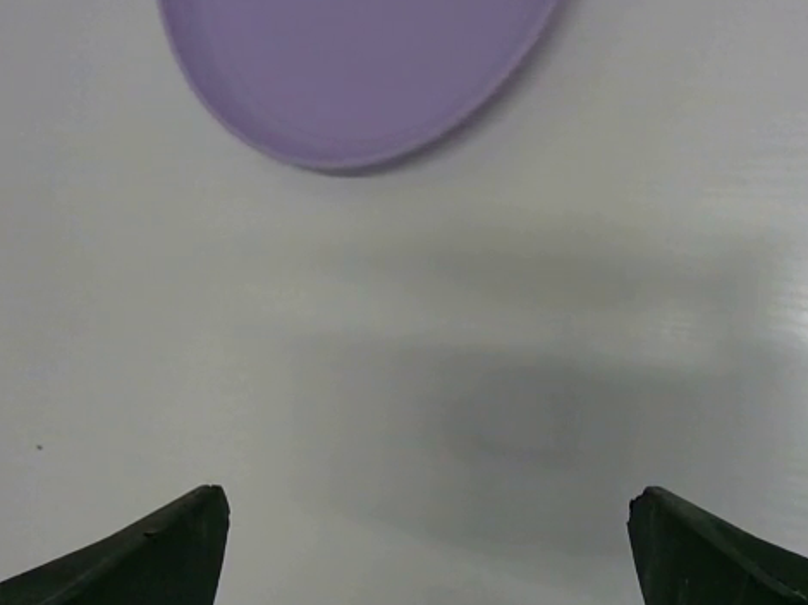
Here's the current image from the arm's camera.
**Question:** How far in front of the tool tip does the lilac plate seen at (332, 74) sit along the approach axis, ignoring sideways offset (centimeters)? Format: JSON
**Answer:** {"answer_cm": 22.1}

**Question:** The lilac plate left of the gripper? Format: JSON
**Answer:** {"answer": true}

